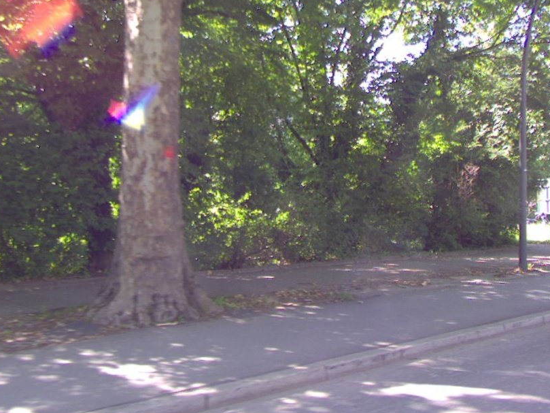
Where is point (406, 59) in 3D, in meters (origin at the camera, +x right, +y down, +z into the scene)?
(3.45, -3.78, 18.62)

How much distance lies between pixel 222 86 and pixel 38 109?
12.2ft

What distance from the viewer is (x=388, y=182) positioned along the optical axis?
18.2 m

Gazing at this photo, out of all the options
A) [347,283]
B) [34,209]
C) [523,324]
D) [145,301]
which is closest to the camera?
[145,301]

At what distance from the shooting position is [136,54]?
7.80 meters

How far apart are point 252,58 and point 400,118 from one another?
6577 millimetres

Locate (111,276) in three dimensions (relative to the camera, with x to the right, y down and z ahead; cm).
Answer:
(-202, 83, 813)

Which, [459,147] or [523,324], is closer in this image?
[523,324]

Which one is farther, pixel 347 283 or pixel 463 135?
pixel 463 135

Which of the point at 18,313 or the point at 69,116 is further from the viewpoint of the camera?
the point at 69,116

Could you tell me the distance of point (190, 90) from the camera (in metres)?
13.7

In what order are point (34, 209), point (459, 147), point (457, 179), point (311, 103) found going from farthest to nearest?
1. point (457, 179)
2. point (459, 147)
3. point (311, 103)
4. point (34, 209)

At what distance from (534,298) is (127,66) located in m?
7.14

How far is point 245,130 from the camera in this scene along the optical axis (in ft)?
45.6

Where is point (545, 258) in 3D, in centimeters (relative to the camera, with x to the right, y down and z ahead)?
(693, 131, 1856)

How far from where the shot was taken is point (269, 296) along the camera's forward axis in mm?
9800

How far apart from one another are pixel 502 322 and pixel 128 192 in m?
4.94

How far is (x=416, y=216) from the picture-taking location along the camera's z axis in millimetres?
19407

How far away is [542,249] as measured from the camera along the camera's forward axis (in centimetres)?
2187

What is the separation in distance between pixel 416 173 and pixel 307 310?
38.9ft

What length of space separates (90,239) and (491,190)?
14.2m

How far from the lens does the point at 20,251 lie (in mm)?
10597

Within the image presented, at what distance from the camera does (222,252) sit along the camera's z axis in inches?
573
